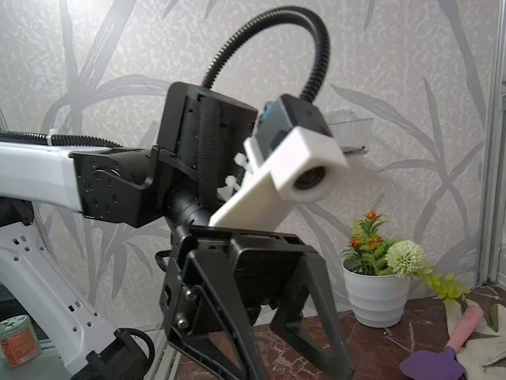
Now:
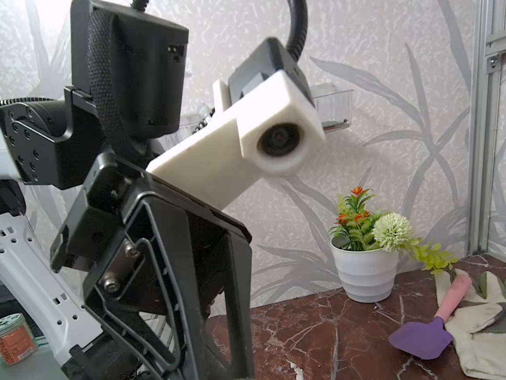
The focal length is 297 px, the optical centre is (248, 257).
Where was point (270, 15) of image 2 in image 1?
[294, 42]
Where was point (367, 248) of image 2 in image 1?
[379, 273]
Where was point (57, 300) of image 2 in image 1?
[71, 307]
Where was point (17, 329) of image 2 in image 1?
[22, 331]
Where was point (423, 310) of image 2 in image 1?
[433, 339]
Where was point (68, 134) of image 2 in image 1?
moved
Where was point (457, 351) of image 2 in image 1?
out of view
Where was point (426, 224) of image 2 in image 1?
[436, 252]
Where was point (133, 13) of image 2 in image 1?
moved
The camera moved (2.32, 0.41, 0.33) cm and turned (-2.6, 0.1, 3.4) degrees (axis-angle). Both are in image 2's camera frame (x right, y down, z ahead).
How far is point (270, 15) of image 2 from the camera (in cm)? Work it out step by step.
Same point in image 1: (294, 42)
Lens distortion: small, but non-square pixels can throw off triangulation
Depth by eye: about 56.0 cm
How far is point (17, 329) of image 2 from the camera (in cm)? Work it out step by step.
Same point in image 1: (22, 331)
Lens distortion: small
Without the rotation = (22, 331) rotated by (2.6, -0.1, -3.4) degrees = (28, 330)
Parallax in x = 28 - 17 = 11 px
Pixels from centre = 28 - 248 = -220 px
Depth = (focal length * move right - pixels from centre * move ahead) / parallax = (297 * 2.32 - (-220) * 0.33) / 11 = (689.04 - (-72.6)) / 11 = 761.64 / 11 = 69.2 cm
